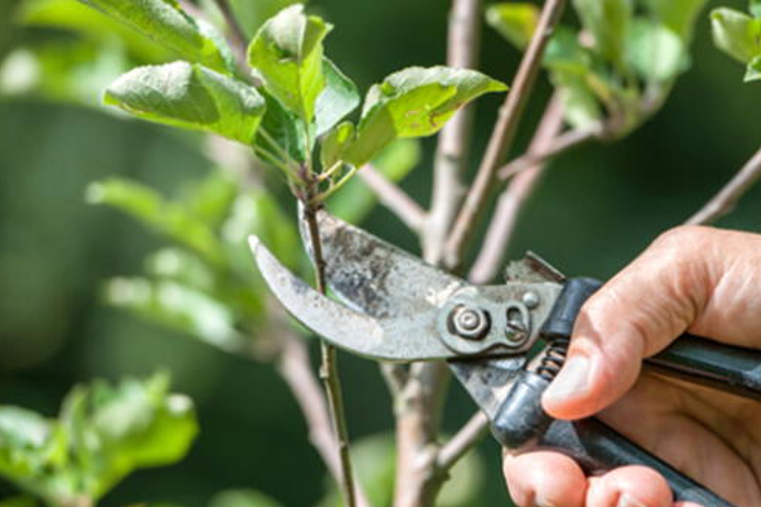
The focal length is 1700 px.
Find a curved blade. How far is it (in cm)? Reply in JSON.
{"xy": [348, 319], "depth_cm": 49.8}
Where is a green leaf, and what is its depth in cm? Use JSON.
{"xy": [190, 99], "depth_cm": 44.3}
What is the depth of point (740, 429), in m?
0.603
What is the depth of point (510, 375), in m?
0.527
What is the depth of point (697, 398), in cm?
60.1
